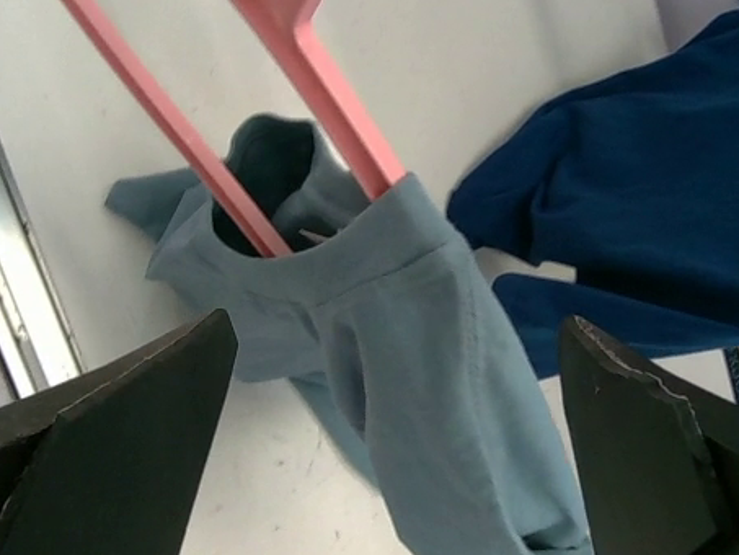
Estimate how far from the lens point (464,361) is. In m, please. About 0.195 metres.
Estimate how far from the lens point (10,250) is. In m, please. About 0.451 metres.
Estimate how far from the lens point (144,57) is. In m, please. About 0.481 metres.
